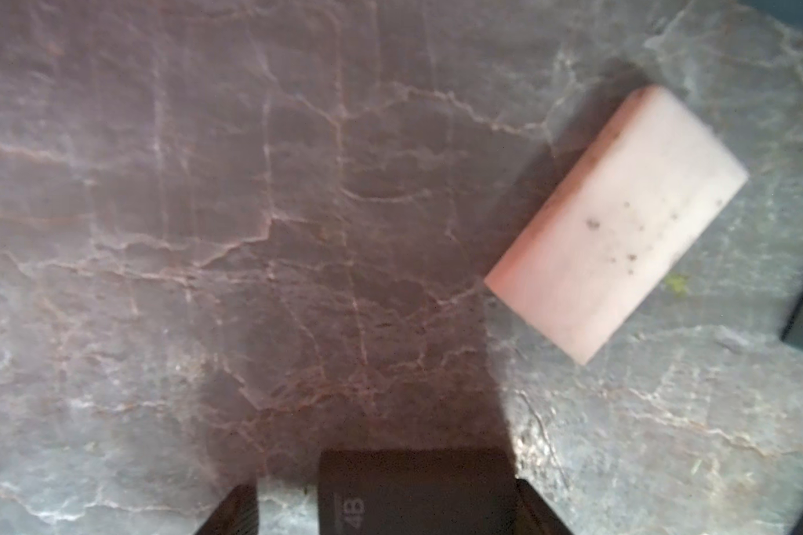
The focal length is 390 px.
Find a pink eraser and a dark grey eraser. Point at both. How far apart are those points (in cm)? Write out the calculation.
Pink eraser: pixel (658, 177), depth ≈ 7.0 cm
Dark grey eraser: pixel (422, 508), depth ≈ 8.6 cm
Offset across the image ≈ 7.6 cm
Depth offset = 8.6 - 7.0 = 1.6 cm
Total distance = sqrt(offset across the image^2 + depth offset^2) = sqrt(7.6^2 + 1.6^2) = 7.8 cm
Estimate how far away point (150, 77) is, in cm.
7.5
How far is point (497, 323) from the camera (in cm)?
8.7
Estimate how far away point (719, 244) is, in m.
0.083
